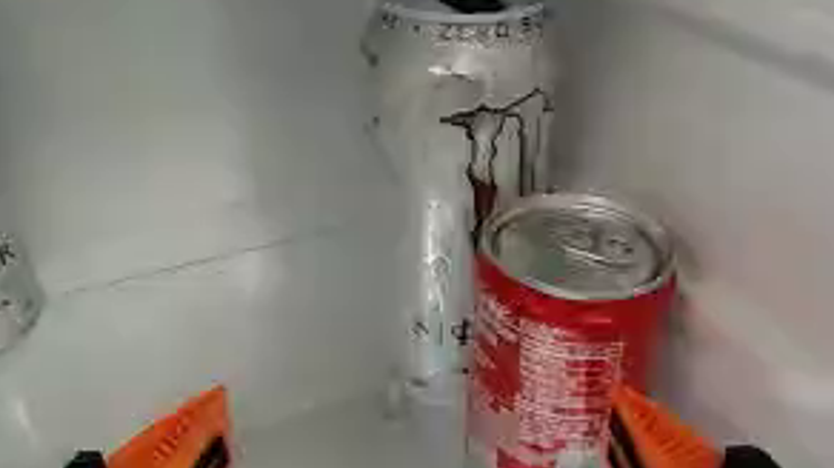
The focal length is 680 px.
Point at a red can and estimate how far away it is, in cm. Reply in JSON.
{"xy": [575, 269], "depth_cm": 18.2}
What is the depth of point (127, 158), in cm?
33.6
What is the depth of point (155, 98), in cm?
32.9
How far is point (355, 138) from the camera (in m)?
0.381
